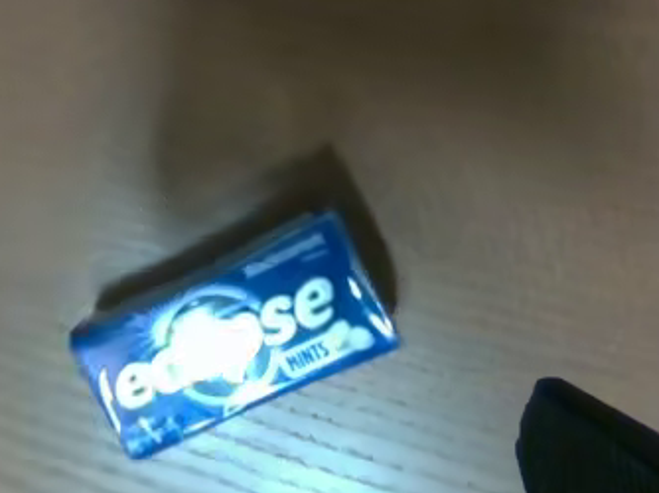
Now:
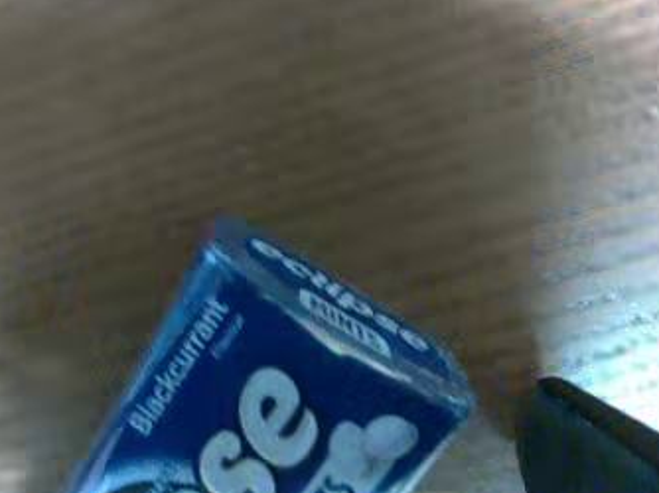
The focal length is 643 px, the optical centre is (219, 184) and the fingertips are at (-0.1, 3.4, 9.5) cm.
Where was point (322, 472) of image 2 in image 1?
[320, 337]
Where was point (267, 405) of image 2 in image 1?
[313, 294]
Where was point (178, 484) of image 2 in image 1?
[249, 308]
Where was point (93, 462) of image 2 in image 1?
[213, 275]
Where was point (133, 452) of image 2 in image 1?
[236, 282]
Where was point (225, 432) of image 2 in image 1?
[286, 296]
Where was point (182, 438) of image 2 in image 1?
[264, 288]
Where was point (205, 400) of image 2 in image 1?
[285, 276]
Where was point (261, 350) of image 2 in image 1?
[327, 269]
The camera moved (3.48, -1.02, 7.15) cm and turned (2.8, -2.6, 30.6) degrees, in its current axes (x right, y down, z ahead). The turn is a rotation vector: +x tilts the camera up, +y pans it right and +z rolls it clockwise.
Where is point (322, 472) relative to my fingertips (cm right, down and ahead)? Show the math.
Match in image 1: (320, 337)
Lens distortion: small
Without the rotation = (320, 337) rotated by (-2.8, 2.6, -30.6) degrees = (424, 289)
Shift in y = 289 - 472 = -183 px
Pixels from centre = 289 - 184 = 105 px
Depth = (focal length * move down - pixels from centre * move ahead) / shift = (643 * (-1.02) - 105 * 7.15) / (-183) = (-655.86 - 750.75) / (-183) = -1406.61 / (-183) = 7.7 cm
Right of the camera = (x - centre x) * depth / focal length = (322 - 219) * 7.7 / 643 = 1.2 cm
Down from the camera = (y - centre y) * depth / focal length = (472 - 184) * 7.7 / 643 = 3.4 cm
Offset = (right, down, depth) - fingertips = (1.2, 3.4, 7.7) - (-0.1, 3.4, 9.5) = (1.3, 0.0, -1.8) cm
Would the fingertips close on that exact spot? yes
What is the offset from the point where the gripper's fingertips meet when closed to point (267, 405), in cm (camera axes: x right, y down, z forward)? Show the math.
Match in image 1: (313, 294)
Lens distortion: small
Without the rotation = (313, 294) rotated by (-2.8, 2.6, -30.6) degrees = (395, 254)
Shift in y = 254 - 405 = -151 px
Pixels from centre = 254 - 184 = 70 px
Depth = (focal length * move down - pixels from centre * move ahead) / shift = (643 * (-1.02) - 70 * 7.15) / (-151) = (-655.86 - 500.5) / (-151) = -1156.36 / (-151) = 7.7 cm
Right of the camera = (x - centre x) * depth / focal length = (267 - 219) * 7.7 / 643 = 0.6 cm
Down from the camera = (y - centre y) * depth / focal length = (405 - 184) * 7.7 / 643 = 2.6 cm
Offset = (right, down, depth) - fingertips = (0.6, 2.6, 7.7) - (-0.1, 3.4, 9.5) = (0.7, -0.8, -1.8) cm
Would the fingertips close on that exact spot? maybe
